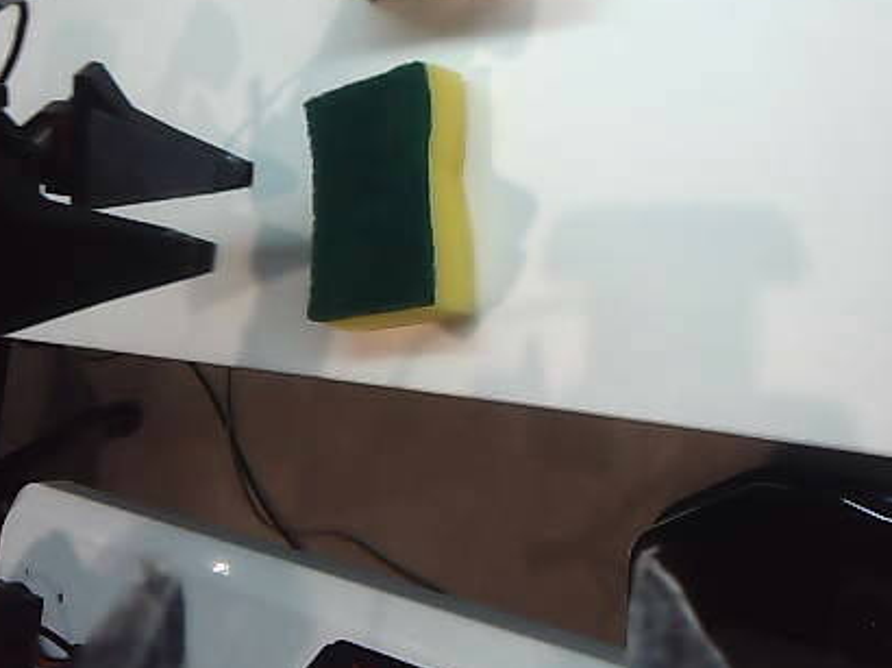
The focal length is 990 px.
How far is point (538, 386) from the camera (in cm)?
38.3
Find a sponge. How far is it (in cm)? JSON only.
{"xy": [388, 133], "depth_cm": 41.3}
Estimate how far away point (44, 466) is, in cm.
194.9
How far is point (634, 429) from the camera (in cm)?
121.2
